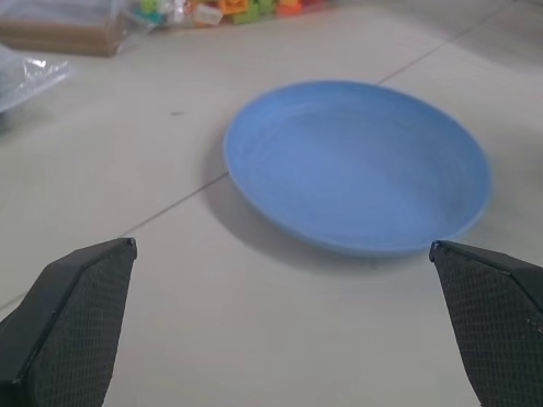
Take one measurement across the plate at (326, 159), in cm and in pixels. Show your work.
Real size ≈ 18.8 cm
Edge pixels: (228, 131), (485, 206)
Size in pixels = √((485 − 228)² + (206 − 131)²) = 268 px
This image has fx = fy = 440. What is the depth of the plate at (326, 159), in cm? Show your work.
Depth = focal length × real size ÷ size in pixels = 440 × 18.8 ÷ 268 = 30.9 cm
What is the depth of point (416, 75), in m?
0.45
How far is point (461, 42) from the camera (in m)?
0.51
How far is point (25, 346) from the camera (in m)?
0.06
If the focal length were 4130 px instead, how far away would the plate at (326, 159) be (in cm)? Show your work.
Depth = focal length × real size ÷ size in pixels = 4130 × 18.8 ÷ 268 = 289.7 cm
